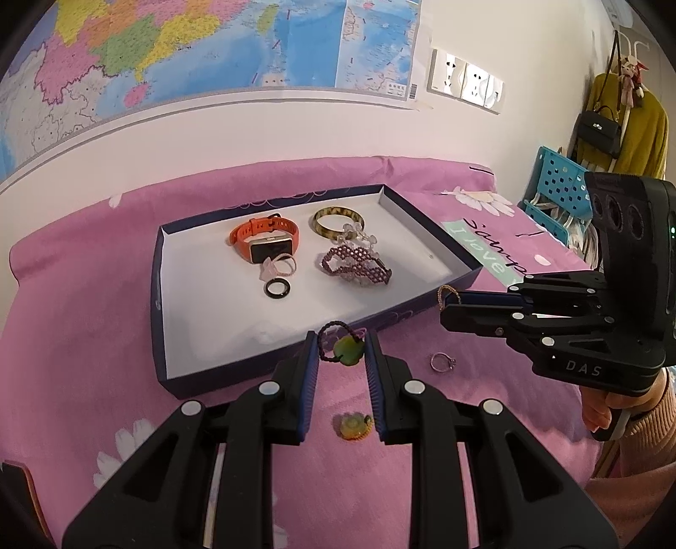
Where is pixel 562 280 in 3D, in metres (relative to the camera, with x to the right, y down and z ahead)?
(0.164, 0.005, 0.139)

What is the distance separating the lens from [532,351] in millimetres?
100

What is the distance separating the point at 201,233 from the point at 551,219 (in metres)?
0.972

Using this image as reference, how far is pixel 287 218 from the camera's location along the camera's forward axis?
0.304m

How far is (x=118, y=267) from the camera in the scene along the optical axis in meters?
0.222

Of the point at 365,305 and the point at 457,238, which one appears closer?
the point at 365,305

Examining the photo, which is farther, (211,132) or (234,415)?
(211,132)

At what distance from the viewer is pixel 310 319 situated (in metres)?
0.209

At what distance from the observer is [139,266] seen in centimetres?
22.7

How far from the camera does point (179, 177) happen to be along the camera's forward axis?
295mm

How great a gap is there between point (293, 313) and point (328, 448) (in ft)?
0.366

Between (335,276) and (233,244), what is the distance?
0.379ft

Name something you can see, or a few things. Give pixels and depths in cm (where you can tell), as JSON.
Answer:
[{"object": "green stone", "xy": [340, 347], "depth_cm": 12.1}, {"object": "pink cloth", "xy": [85, 338]}, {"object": "open box", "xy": [161, 296], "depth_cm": 18.0}]

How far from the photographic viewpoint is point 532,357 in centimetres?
9.9

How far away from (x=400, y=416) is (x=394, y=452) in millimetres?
100

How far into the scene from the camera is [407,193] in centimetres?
40.1

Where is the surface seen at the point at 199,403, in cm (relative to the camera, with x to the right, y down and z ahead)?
(-4.5, 4.2, 6.7)

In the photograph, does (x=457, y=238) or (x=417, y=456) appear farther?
(x=457, y=238)
